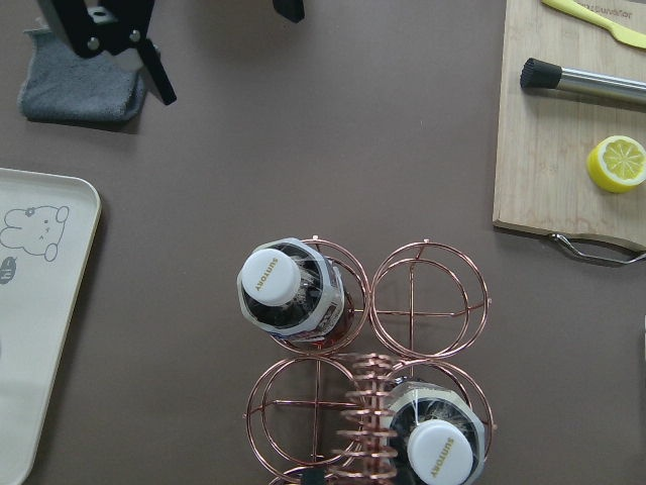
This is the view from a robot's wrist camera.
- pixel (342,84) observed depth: 55 cm
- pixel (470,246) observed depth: 50 cm
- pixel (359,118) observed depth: 54 cm
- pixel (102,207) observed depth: 49 cm
